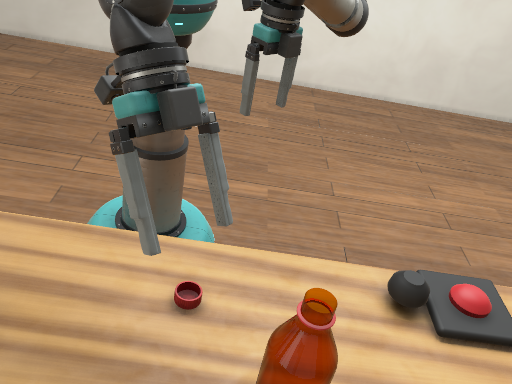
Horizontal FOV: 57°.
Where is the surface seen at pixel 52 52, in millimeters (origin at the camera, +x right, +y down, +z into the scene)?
(-1412, -968, 3256)

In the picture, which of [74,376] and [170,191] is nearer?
[74,376]

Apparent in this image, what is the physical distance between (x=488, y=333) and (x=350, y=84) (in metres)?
3.122

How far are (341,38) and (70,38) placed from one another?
1955 mm

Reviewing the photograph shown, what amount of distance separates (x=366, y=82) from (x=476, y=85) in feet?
2.701

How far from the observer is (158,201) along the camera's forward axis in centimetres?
117.6

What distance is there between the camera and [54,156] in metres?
2.198

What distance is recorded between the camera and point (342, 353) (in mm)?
559

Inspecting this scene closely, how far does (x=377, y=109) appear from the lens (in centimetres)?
342.0

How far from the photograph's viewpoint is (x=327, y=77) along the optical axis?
138.26 inches

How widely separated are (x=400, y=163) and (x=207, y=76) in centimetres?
150.7

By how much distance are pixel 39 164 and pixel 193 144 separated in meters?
0.768

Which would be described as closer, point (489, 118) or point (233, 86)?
point (233, 86)

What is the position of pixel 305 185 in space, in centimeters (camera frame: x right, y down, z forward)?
(25.0, -3.3, 236.9)

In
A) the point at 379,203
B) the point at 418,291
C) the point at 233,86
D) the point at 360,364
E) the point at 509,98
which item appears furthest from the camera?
the point at 509,98

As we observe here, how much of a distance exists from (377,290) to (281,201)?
1556mm

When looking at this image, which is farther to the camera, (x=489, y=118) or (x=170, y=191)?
(x=489, y=118)

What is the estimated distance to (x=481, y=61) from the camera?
3.417 metres

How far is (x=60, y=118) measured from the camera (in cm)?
250.7

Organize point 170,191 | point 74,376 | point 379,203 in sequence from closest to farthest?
point 74,376
point 170,191
point 379,203

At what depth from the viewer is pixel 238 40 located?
3.377 m

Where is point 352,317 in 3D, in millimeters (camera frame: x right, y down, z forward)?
(125, 163, 609)

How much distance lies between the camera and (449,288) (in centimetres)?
66.7
